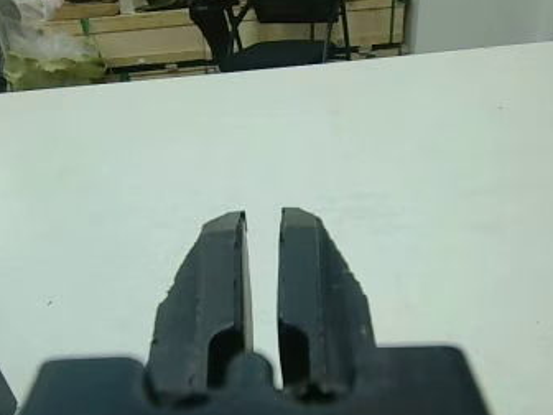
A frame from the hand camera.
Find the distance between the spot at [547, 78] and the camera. 0.50 metres
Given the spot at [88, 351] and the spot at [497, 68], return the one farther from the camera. The spot at [497, 68]
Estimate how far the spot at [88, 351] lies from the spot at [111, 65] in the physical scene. 2.73 metres
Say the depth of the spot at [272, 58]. 2.24 metres
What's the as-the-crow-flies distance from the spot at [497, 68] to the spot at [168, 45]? 2.34 metres
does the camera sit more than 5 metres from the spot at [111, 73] No
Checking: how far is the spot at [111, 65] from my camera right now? 2.69 metres
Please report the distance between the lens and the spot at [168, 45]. 2.63 metres
